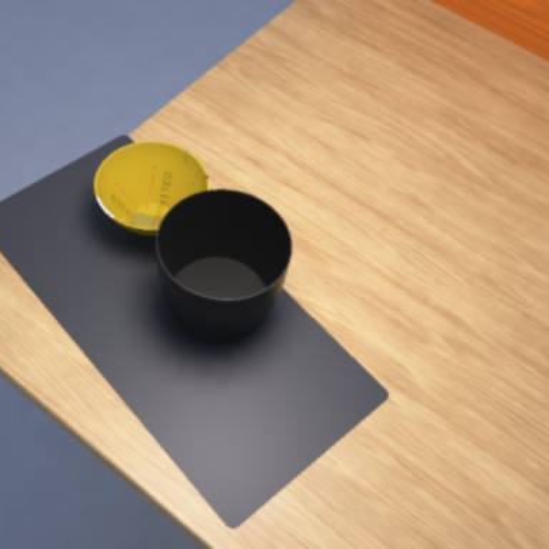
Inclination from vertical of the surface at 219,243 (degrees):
10
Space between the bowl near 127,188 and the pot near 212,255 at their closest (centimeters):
0.5
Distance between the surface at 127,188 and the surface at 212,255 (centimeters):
13.2
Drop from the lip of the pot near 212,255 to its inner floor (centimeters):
10.9
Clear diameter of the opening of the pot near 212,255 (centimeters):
13.5
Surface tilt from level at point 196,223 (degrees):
86
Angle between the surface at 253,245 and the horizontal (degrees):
82
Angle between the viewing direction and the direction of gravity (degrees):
34
